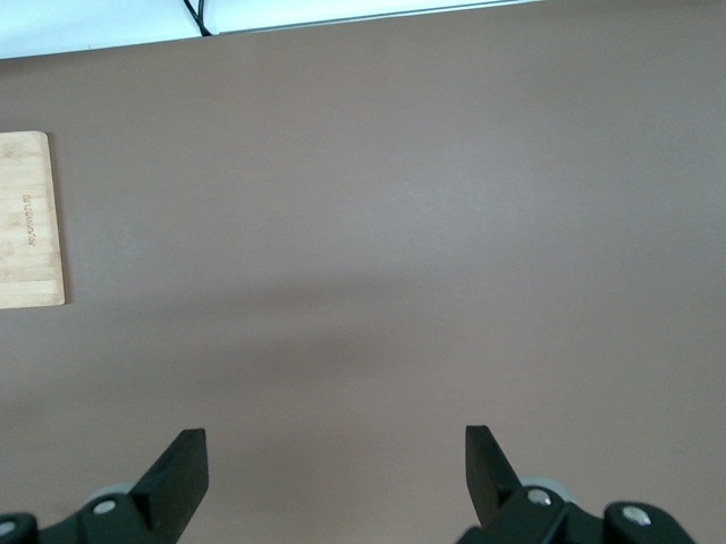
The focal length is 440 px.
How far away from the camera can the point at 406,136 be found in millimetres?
592

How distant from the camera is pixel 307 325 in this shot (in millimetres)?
613

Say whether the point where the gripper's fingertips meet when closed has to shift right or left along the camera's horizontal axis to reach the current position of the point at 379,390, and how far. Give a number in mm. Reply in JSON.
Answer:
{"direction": "right", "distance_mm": 30}

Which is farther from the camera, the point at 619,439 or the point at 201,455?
the point at 619,439

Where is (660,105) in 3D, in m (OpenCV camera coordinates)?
(0.393, -0.224, 0.579)

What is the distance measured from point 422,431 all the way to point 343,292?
226 mm

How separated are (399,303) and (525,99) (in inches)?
12.68

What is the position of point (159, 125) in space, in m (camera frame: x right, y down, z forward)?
(-0.284, -0.205, 0.600)

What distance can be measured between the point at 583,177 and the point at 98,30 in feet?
2.231

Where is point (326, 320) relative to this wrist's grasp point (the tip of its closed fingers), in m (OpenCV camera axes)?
(-0.044, 0.005, 0.448)

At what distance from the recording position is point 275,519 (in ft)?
2.078

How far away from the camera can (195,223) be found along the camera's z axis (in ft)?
1.994

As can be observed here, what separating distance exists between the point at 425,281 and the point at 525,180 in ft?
0.628

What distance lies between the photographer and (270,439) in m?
0.625

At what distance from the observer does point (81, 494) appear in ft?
2.094

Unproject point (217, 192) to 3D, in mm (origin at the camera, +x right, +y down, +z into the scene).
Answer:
(-205, -113, 604)

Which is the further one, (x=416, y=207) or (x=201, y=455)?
(x=416, y=207)

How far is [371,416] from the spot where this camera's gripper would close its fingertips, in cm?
47.7

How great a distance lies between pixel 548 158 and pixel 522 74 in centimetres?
11.7

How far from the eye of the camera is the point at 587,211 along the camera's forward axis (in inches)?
23.28

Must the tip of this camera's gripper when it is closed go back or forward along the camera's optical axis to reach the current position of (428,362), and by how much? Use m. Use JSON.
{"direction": "forward", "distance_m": 0.448}

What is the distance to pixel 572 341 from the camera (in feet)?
1.980

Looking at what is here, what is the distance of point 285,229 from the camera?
23.81 inches

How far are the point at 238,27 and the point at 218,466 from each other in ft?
2.016
